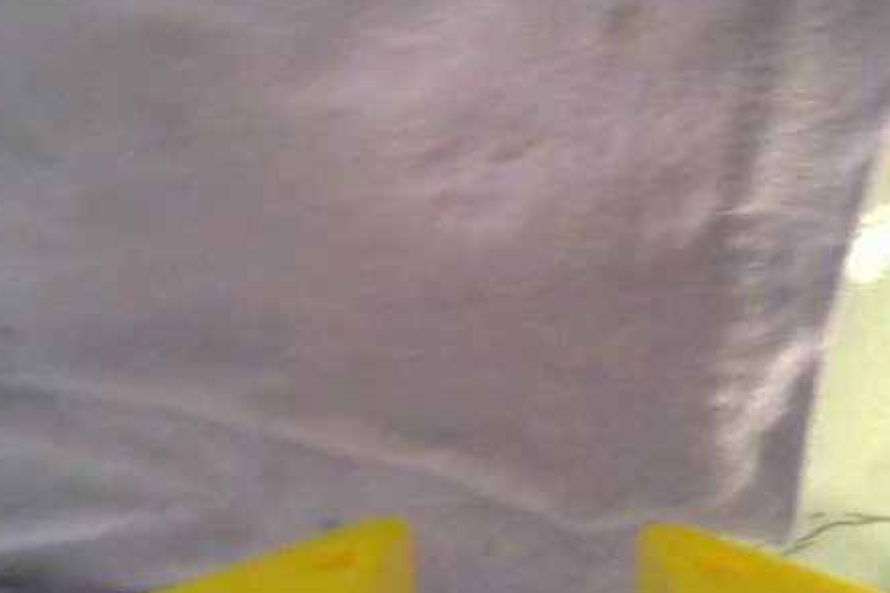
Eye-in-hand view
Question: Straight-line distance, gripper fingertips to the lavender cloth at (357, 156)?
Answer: 7.0 centimetres

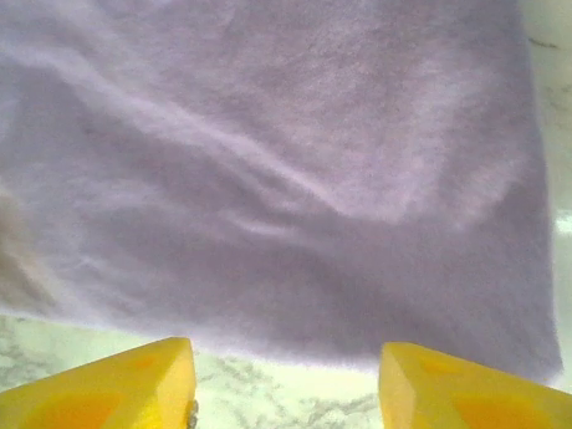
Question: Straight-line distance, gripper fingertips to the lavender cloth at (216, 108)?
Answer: 8.0 centimetres

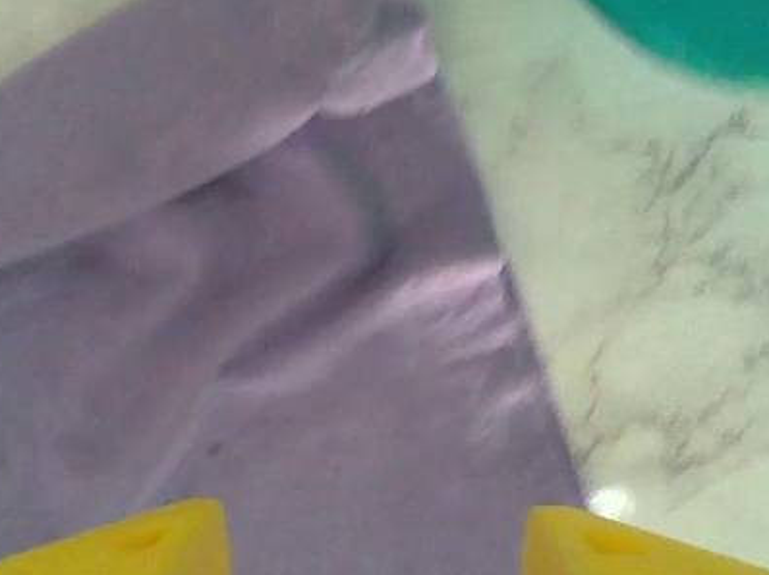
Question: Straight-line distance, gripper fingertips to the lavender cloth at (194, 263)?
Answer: 10.7 centimetres

